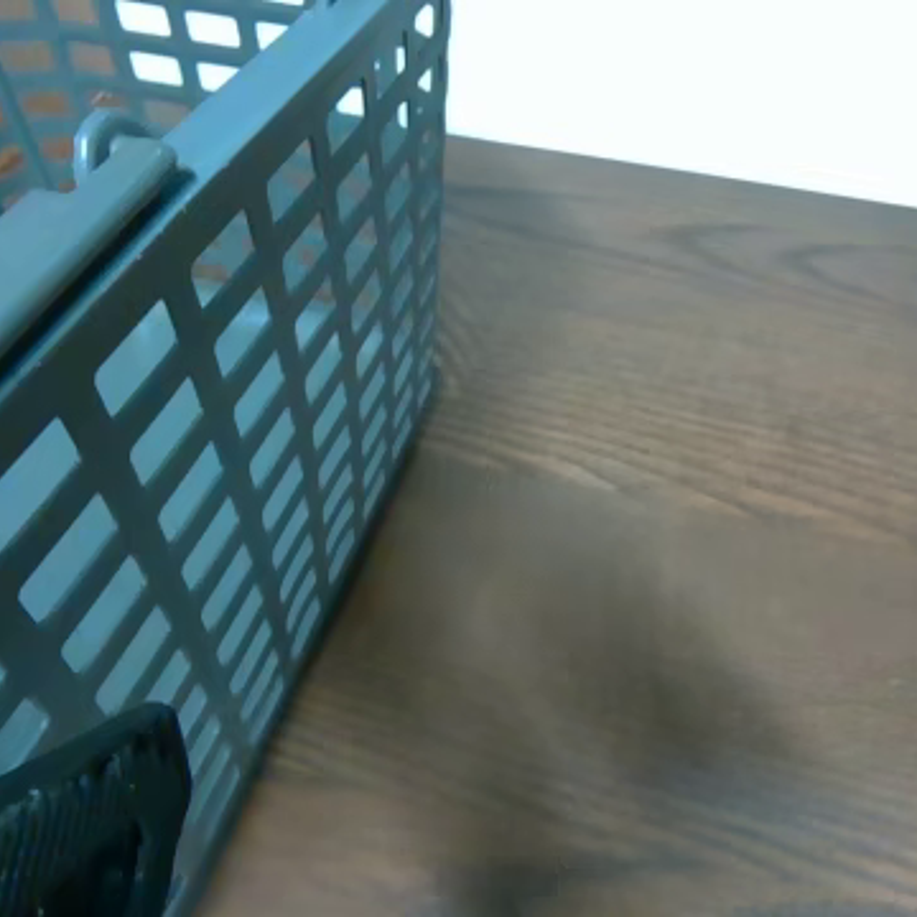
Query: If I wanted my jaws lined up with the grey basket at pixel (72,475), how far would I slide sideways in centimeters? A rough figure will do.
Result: left 9 cm
